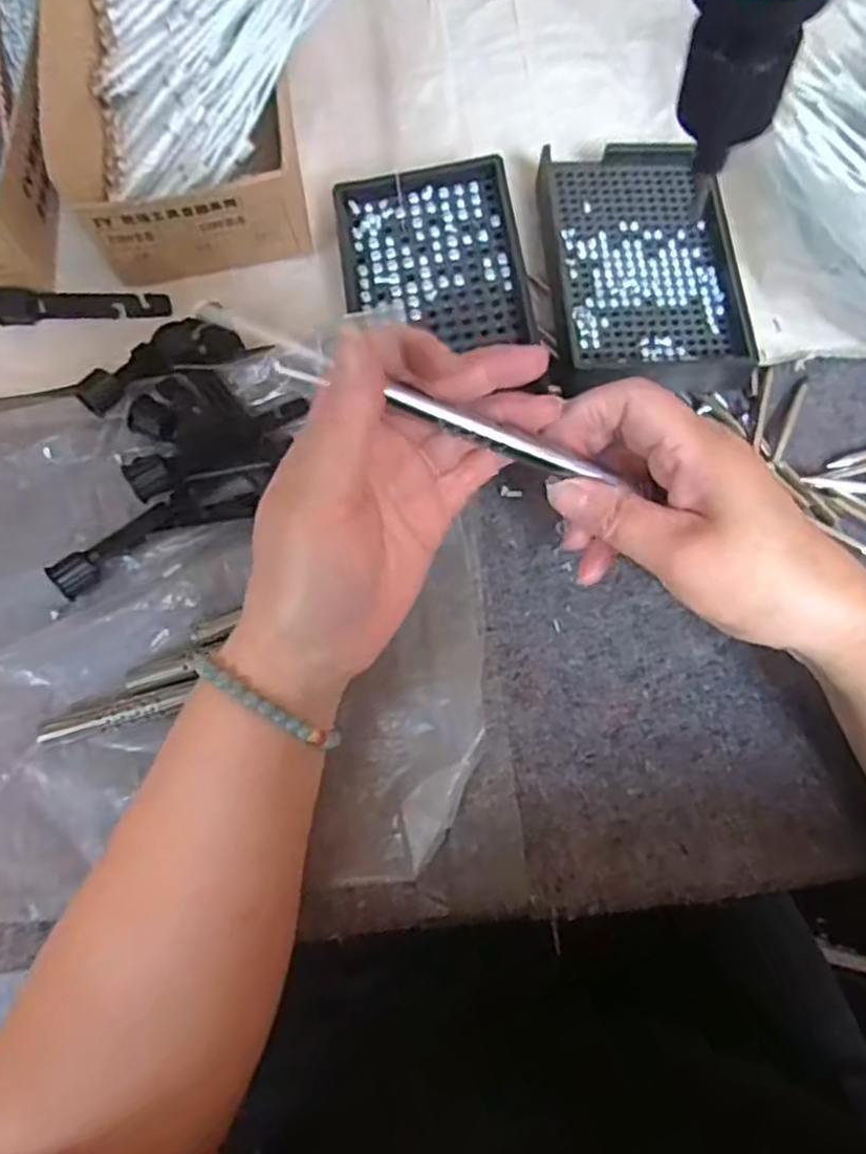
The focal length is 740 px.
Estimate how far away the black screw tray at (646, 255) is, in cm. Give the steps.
Endpoints: (675, 145), (677, 392)
Actual span ≈ 12.6 cm
Apparent span = √((677 - 675)² + (392 - 145)²) = 247 px
Distance from the camera = focal length × actual span / apparent span = 740 × 12.6 / 247 = 37.7 cm
